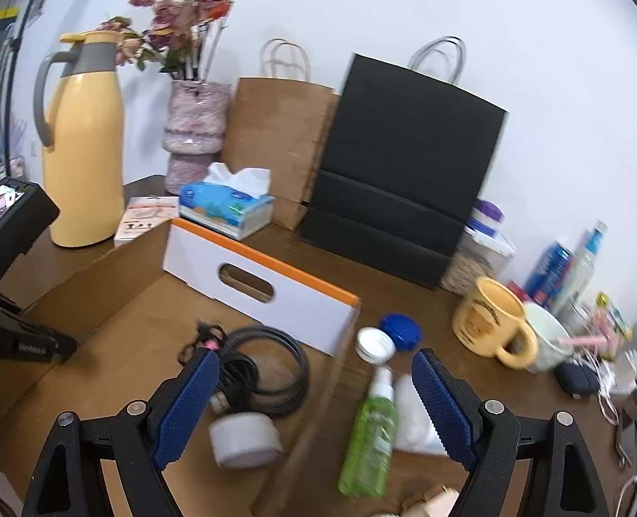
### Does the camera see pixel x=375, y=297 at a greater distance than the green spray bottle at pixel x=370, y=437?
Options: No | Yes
Yes

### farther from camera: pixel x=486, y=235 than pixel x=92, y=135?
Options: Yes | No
Yes

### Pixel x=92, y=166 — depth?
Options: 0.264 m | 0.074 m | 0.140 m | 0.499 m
0.264 m

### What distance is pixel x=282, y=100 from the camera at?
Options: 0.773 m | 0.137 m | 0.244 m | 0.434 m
0.434 m

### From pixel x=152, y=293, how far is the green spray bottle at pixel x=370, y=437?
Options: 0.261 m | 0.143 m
0.261 m

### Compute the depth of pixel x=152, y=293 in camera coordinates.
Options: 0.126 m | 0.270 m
0.270 m

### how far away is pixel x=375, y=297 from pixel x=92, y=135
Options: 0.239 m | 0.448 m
0.448 m

